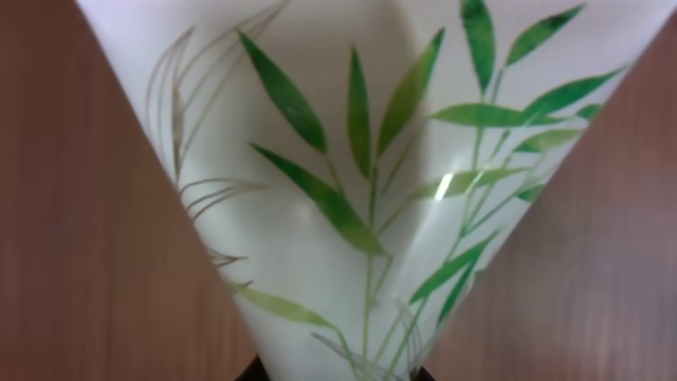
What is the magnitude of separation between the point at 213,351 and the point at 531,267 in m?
0.259

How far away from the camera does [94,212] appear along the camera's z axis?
0.974 ft

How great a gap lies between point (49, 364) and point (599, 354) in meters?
0.451

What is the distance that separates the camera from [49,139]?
0.301 m

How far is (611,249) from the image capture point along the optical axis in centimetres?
23.7

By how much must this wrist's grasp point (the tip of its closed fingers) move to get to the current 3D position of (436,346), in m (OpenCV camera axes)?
(0.076, 0.083, 0.162)

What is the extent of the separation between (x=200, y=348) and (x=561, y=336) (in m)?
0.280

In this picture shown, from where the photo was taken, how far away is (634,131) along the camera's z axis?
233mm

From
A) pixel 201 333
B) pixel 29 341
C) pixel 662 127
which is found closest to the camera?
pixel 662 127

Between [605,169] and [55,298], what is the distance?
1.502 ft

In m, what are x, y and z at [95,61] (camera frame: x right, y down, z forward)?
(-0.207, -0.110, 0.293)

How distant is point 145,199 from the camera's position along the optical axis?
0.290 meters

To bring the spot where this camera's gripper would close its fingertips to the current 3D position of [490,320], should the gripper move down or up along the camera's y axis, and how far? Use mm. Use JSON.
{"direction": "down", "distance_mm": 61}

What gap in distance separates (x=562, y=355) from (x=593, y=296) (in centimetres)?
4.8

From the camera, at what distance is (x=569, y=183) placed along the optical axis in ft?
0.787

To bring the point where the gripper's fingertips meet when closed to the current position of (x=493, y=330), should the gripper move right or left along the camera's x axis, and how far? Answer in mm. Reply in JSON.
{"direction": "right", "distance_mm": 116}

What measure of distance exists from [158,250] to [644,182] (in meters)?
0.371

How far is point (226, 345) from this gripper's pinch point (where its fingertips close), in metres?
0.228

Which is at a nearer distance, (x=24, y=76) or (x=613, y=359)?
(x=613, y=359)

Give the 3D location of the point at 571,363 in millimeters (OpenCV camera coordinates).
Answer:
(169, 125, 243)

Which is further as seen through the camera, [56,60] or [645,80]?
[56,60]

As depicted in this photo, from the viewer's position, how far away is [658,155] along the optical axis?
9.10 inches

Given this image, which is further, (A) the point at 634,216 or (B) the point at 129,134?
(B) the point at 129,134

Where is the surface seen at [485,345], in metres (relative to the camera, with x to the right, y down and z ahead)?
(0.110, 0.115, 0.251)

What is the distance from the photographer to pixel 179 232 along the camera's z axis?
28.6 centimetres

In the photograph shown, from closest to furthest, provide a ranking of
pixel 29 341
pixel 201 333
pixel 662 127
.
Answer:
1. pixel 662 127
2. pixel 201 333
3. pixel 29 341

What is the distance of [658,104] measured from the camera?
0.755 feet
